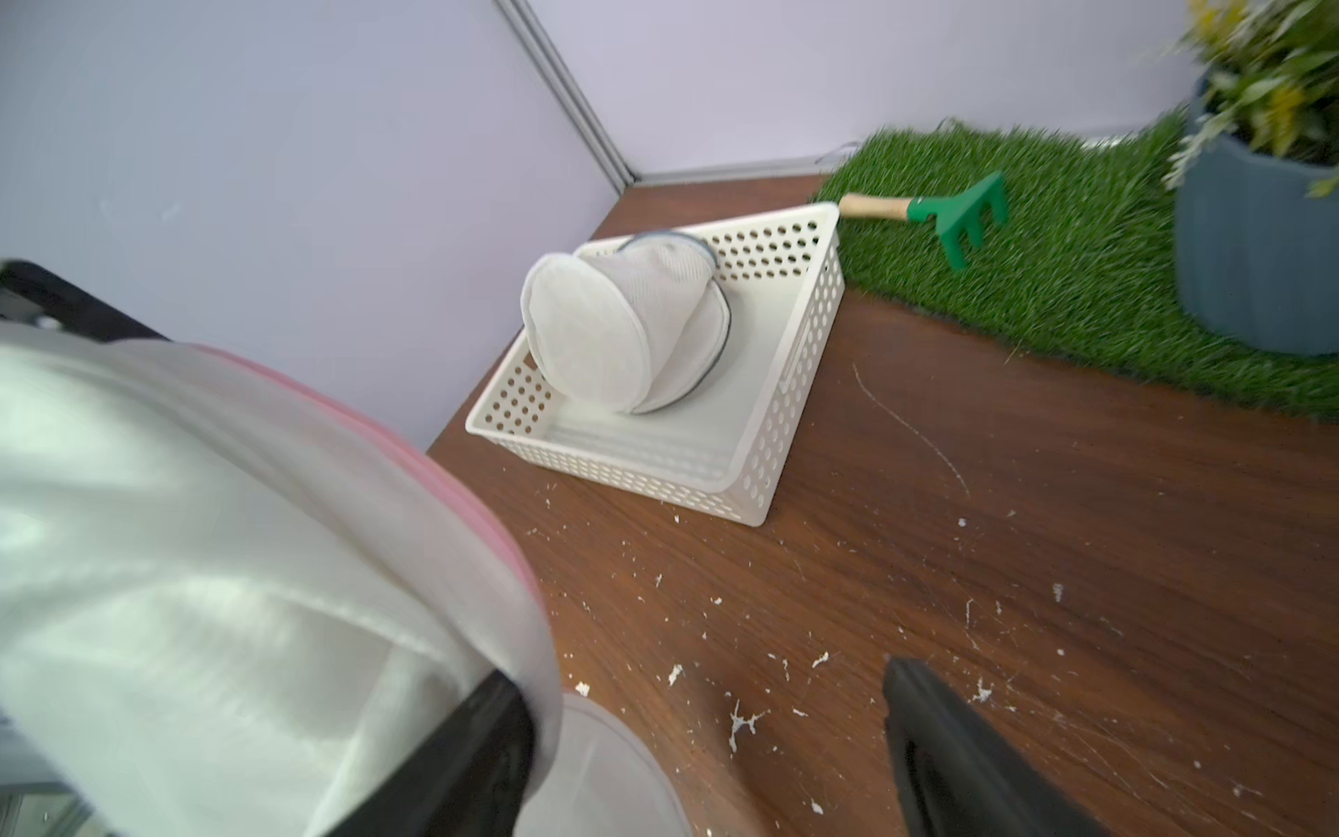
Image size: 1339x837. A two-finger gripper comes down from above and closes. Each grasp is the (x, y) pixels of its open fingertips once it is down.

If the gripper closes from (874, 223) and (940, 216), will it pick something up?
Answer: No

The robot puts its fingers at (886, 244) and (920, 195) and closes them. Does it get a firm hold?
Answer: Yes

